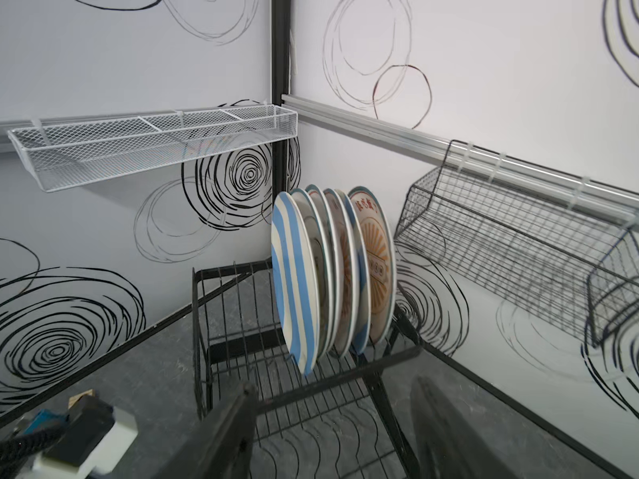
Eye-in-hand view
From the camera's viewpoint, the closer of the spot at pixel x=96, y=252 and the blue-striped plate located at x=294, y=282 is the blue-striped plate located at x=294, y=282.
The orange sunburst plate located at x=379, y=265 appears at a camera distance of 29 centimetres.
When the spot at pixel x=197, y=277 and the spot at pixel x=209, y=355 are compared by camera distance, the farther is the spot at pixel x=209, y=355.
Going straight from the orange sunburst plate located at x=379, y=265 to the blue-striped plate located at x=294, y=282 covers 9 centimetres.
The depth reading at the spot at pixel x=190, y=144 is 50 centimetres.
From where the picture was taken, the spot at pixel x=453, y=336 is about 62 centimetres away.
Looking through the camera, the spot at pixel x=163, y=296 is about 65 centimetres away.
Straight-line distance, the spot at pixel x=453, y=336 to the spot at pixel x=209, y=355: 53 centimetres.
